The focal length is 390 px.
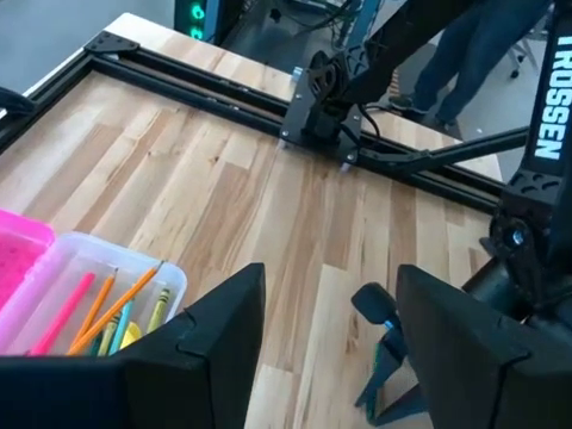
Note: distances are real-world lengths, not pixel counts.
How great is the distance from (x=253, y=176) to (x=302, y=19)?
233.7 cm

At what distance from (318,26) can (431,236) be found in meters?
2.293

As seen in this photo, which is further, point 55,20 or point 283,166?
point 55,20

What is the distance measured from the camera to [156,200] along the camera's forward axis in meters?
0.485

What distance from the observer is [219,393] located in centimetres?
6.6

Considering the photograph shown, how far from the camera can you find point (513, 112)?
116.39 inches

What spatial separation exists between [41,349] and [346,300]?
1.031 ft

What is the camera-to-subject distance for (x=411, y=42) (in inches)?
16.76

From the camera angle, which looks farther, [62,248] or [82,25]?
[82,25]

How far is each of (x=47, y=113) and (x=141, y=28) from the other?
0.272 meters

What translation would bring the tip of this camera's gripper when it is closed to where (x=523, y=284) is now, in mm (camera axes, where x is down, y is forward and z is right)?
(36, 189, 175)

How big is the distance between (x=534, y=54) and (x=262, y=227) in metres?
4.267

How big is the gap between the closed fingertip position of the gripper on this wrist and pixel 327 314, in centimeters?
35.6

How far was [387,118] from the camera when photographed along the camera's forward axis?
726 millimetres

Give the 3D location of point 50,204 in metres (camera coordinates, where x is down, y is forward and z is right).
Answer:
(-0.011, 0.443, -0.265)

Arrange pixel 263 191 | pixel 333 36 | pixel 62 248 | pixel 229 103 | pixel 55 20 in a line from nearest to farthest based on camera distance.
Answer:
pixel 62 248, pixel 263 191, pixel 229 103, pixel 55 20, pixel 333 36

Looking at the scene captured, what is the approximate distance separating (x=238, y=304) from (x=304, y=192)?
0.487 metres

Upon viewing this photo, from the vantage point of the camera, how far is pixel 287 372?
39.7 cm

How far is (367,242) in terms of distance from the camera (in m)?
0.535

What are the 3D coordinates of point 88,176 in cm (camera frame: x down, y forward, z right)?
(-4.6, 47.9, -24.0)

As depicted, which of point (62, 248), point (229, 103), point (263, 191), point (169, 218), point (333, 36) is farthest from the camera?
point (333, 36)

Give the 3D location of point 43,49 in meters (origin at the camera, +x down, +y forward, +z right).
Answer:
(-0.809, 1.928, -1.187)

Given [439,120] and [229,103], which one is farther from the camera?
[439,120]

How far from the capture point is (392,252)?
1.761 ft

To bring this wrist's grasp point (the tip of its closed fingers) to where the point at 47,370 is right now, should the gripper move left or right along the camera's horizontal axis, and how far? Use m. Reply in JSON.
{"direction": "left", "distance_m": 0.036}

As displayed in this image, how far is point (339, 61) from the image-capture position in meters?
0.511

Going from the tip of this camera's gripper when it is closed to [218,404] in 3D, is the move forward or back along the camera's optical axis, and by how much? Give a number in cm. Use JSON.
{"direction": "back", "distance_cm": 4.3}
